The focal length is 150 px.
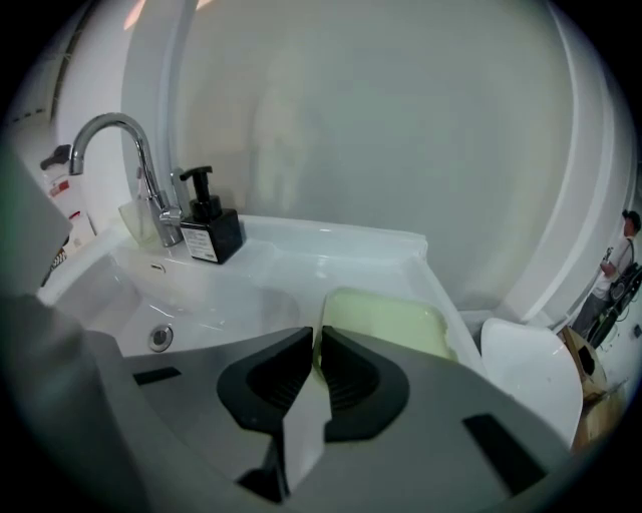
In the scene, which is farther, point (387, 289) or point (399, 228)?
point (399, 228)

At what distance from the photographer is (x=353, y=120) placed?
260mm

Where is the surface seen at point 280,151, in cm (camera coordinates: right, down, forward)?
(-9.9, -24.3, 31.1)

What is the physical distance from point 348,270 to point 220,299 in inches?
8.01

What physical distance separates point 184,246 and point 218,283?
128mm

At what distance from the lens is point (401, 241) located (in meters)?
0.256

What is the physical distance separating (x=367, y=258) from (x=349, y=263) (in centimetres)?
3.6

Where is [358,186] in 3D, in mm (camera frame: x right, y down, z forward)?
(87, -162, 338)

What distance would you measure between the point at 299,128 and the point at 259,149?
110mm

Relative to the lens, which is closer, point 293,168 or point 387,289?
point 387,289

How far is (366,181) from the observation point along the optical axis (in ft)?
1.081

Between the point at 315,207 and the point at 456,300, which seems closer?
the point at 315,207

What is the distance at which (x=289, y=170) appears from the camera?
33.4 centimetres

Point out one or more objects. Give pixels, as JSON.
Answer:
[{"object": "soap dish", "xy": [392, 322]}]

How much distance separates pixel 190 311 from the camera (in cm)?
18.0

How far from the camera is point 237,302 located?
19.3 cm

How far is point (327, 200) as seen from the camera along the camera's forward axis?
0.364 metres

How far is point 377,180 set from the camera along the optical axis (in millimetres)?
324
